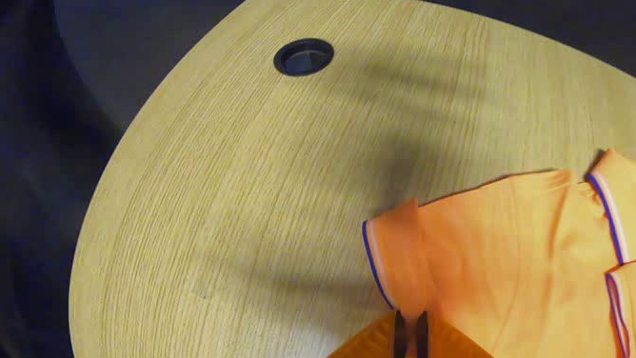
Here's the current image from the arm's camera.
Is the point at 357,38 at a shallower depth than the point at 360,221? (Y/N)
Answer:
N
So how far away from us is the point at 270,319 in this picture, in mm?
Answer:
~182mm
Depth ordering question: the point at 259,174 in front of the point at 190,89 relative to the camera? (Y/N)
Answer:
Y
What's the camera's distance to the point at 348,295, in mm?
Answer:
~178mm
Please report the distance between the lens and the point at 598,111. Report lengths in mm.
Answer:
~194mm
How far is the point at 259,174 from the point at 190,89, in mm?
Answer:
~157mm
